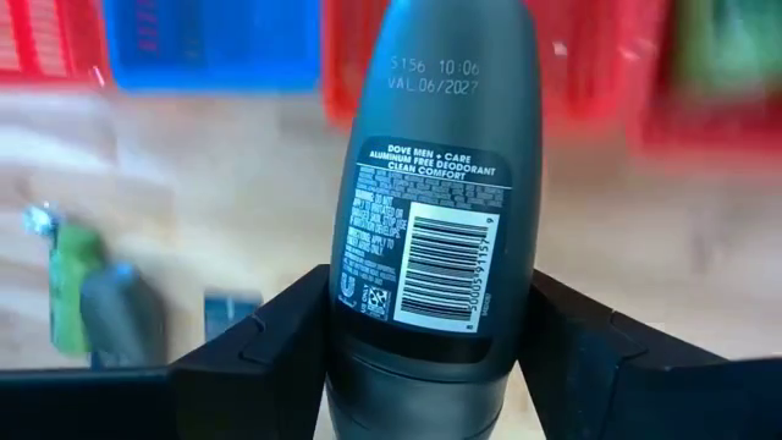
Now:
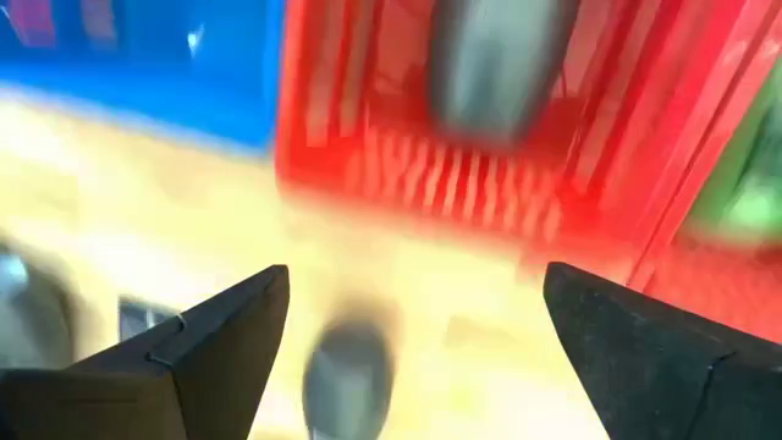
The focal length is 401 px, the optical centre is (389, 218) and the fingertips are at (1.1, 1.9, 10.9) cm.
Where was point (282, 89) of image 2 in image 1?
[323, 41]
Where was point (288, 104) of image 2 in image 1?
[329, 52]
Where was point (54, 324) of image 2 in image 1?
[152, 325]
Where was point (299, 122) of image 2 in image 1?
[339, 73]
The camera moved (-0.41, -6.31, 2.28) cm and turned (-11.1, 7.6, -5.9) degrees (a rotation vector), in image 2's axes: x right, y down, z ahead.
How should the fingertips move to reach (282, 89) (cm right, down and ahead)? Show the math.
In image 1: (323, 41)
Lens distortion: small
Without the rotation = (323, 41) rotated by (11.1, -7.6, 5.9) degrees = (281, -80)
Parallax in y = -80 - 89 = -169 px
Pixels from centre = -80 - 218 = -298 px
Depth = (focal length × move down - pixels from centre × move ahead) / parallax = (401 × (-6.31) - (-298) × 2.28) / (-169) = (-2530.31 - (-679.44)) / (-169) = -1850.87 / (-169) = 11.0 cm
Right of the camera = (x - centre x) × depth / focal length = (282 - 389) × 11.0 / 401 = -2.9 cm
Down from the camera = (y - centre y) × depth / focal length = (89 - 218) × 11.0 / 401 = -3.5 cm
Offset = (right, down, depth) - fingertips = (-2.9, -3.5, 11.0) - (1.1, 1.9, 10.9) = (-4.0, -5.4, 0.1) cm
If I closed now, would that point be between the fingertips? no
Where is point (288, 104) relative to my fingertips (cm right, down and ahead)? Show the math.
In image 1: (329, 52)
Lens distortion: small
Without the rotation = (329, 52) rotated by (11.1, -7.6, 5.9) degrees = (288, -64)
Parallax in y = -64 - 104 = -168 px
Pixels from centre = -64 - 218 = -282 px
Depth = (focal length × move down - pixels from centre × move ahead) / parallax = (401 × (-6.31) - (-282) × 2.28) / (-168) = (-2530.31 - (-642.96)) / (-168) = -1887.35 / (-168) = 11.2 cm
Right of the camera = (x - centre x) × depth / focal length = (288 - 389) × 11.2 / 401 = -2.8 cm
Down from the camera = (y - centre y) × depth / focal length = (104 - 218) × 11.2 / 401 = -3.2 cm
Offset = (right, down, depth) - fingertips = (-2.8, -3.2, 11.2) - (1.1, 1.9, 10.9) = (-3.9, -5.1, 0.3) cm
If I closed now, would that point be between the fingertips? no
